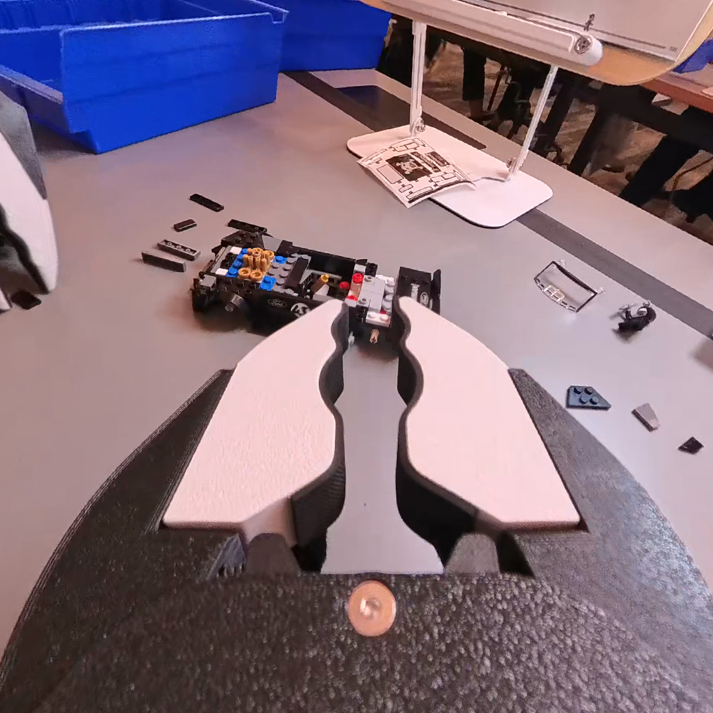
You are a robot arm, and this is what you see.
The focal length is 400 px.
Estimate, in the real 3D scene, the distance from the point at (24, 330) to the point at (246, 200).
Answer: 0.202 m
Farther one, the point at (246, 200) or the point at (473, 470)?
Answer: The point at (246, 200)
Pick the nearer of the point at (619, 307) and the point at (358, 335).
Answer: The point at (358, 335)
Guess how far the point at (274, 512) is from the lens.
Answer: 0.067 m
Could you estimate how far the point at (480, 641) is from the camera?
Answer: 0.049 m
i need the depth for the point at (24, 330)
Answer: 0.243 m
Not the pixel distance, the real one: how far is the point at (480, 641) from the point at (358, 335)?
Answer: 0.229 m
